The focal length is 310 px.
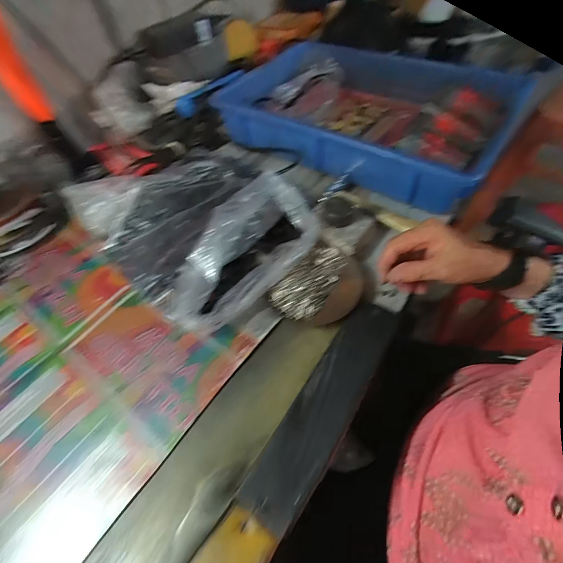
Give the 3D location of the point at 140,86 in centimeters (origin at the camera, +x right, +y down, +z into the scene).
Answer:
(-26.5, -36.7, 57.7)

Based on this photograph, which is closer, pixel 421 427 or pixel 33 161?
pixel 421 427

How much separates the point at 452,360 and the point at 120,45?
2.559 ft

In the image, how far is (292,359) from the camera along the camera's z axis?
1.047 ft

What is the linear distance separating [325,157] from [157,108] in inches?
14.43

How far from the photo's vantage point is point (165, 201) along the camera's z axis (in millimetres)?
431

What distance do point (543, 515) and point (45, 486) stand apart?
384 mm

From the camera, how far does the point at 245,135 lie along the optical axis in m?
0.54

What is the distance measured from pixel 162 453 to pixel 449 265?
0.33 metres

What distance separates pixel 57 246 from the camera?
0.45 m

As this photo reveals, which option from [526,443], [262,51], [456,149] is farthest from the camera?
[262,51]

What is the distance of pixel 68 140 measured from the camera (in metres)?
0.52

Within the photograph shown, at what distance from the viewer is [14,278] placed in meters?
0.42

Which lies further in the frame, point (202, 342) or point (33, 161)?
point (33, 161)

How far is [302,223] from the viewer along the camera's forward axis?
0.39 meters

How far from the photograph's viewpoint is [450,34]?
709 mm

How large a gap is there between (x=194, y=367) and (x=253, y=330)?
0.07 m

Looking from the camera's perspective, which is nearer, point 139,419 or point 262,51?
point 139,419

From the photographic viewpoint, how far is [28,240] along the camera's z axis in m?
0.45

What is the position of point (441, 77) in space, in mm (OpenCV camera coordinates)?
(266, -338, 510)

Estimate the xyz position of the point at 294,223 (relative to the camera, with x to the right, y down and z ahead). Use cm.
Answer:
(1.6, -7.3, 38.9)

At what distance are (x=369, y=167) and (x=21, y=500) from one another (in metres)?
0.56

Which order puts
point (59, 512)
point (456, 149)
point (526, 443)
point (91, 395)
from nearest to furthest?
point (526, 443) → point (59, 512) → point (91, 395) → point (456, 149)
